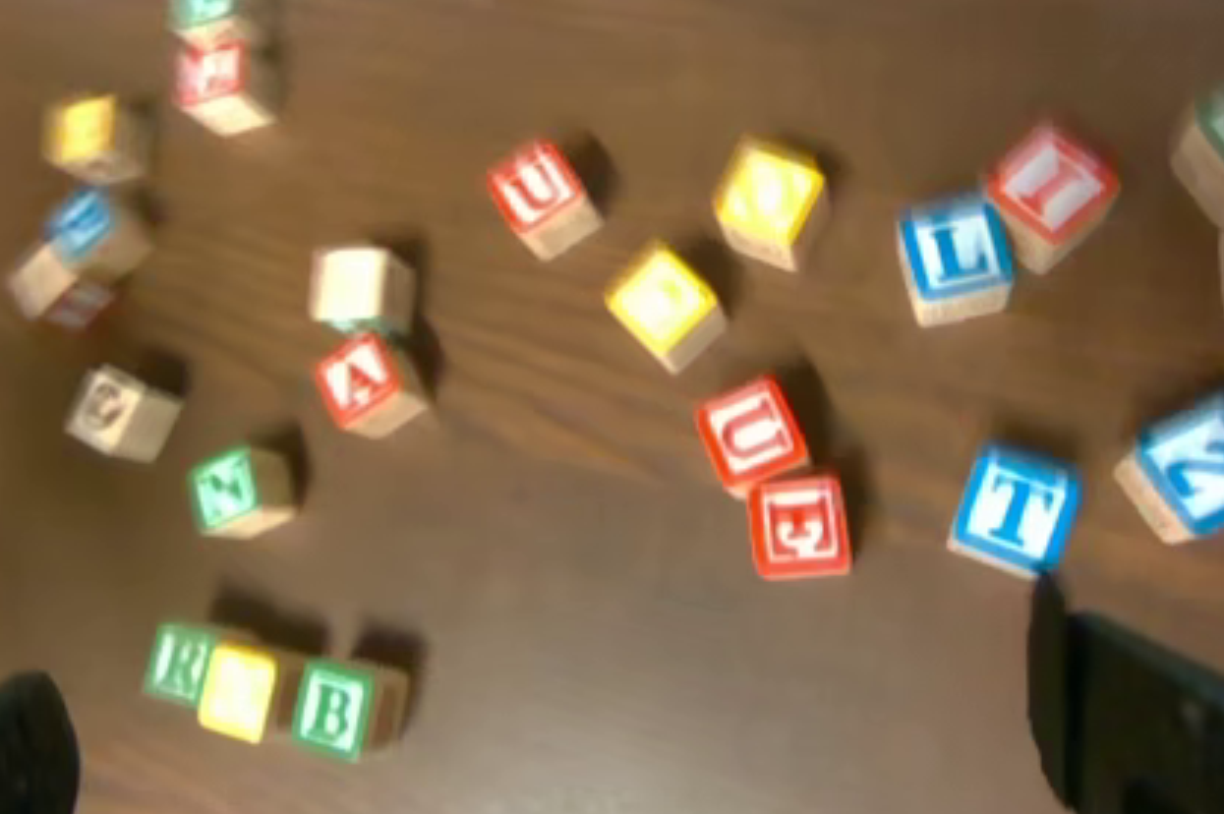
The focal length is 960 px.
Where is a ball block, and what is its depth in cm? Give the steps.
Pixel: (957, 252)
Edge pixels: (942, 201), (971, 315)
Size in the image = sqrt((971 - 942)^2 + (315 - 201)^2) = 118 px
True size ≈ 4.0 cm
Depth = focal length * true size / size in the image = 960 * 4.0 / 118 = 32.5 cm
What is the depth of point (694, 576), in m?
0.353
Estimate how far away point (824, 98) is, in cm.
38.0
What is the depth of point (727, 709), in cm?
33.9
